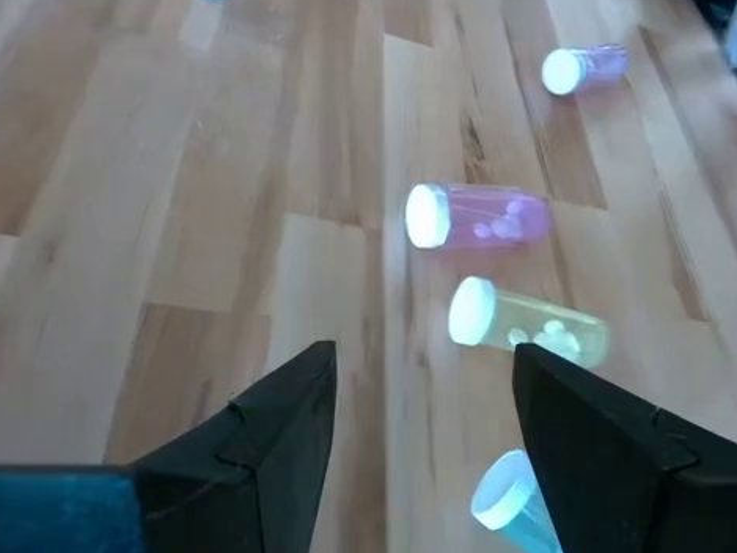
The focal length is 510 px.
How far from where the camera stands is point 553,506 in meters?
0.09

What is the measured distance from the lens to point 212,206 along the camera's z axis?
203mm

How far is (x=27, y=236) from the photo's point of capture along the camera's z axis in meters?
0.18

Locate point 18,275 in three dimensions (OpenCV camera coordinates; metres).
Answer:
(-0.114, 0.000, 0.168)

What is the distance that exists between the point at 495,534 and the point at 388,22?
275mm

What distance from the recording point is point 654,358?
0.23 meters

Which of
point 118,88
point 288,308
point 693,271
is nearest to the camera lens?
point 288,308

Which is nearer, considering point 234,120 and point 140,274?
point 140,274

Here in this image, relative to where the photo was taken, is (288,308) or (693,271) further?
(693,271)

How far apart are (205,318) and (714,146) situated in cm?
35.7

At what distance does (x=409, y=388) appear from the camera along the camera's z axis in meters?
0.19

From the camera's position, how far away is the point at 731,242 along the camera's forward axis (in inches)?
11.54

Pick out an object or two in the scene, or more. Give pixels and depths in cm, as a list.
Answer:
- pink bottle (476,216): 21.5 cm
- yellow bottle (527,321): 19.8 cm

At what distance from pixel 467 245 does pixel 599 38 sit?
257 millimetres

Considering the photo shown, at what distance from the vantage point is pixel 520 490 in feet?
0.51

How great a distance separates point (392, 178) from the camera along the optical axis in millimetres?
239

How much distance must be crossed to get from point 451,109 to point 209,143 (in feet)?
0.44

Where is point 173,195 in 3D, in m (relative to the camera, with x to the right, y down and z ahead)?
(-0.076, -0.031, 0.201)
